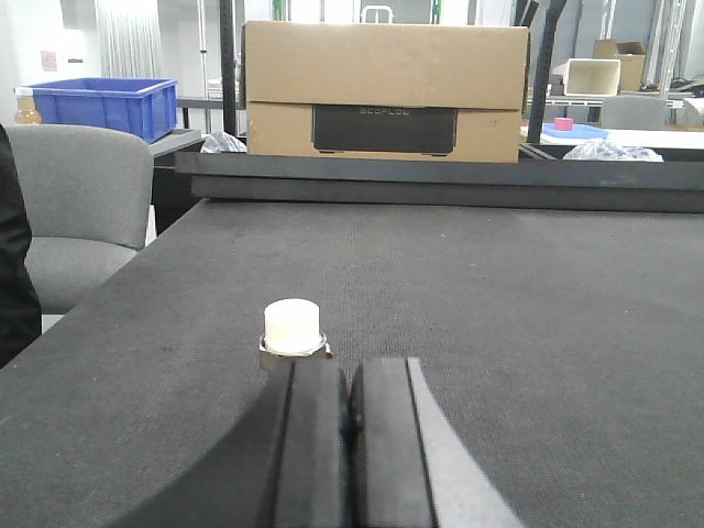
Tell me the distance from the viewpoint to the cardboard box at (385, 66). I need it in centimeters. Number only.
85.0

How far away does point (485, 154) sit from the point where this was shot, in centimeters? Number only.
88.8

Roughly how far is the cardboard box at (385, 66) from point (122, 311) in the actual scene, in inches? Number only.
21.7

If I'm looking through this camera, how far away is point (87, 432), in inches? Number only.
13.7

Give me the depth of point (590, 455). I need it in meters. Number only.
0.336

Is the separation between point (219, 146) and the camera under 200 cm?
Yep.

